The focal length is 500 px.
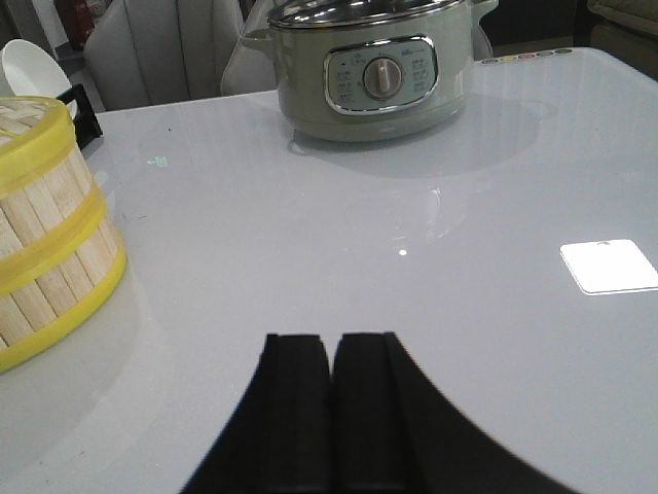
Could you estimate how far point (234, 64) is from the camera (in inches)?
35.75

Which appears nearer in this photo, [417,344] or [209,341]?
[417,344]

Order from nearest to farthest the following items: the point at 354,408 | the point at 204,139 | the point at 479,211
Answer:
the point at 354,408, the point at 479,211, the point at 204,139

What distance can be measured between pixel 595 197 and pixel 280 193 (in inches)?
11.38

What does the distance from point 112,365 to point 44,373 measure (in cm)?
4.8

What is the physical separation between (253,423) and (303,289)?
11.57 inches

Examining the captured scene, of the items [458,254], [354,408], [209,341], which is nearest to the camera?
[354,408]

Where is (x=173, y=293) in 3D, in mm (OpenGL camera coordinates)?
(-121, -47, -404)

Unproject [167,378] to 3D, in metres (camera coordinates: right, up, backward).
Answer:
(-0.102, -0.092, -0.328)

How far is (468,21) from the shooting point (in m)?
0.558

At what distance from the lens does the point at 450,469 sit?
0.234ft

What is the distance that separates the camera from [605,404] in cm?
26.7

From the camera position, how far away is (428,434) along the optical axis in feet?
0.261

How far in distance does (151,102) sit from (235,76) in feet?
2.319

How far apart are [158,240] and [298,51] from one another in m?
0.246

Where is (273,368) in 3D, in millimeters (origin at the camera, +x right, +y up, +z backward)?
(-10, -26, -100)

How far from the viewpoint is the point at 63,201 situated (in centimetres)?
37.3

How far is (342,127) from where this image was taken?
0.560m

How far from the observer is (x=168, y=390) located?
0.319 metres

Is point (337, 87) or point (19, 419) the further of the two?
point (337, 87)

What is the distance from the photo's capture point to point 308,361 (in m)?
0.103

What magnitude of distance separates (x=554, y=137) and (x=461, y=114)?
0.410 feet
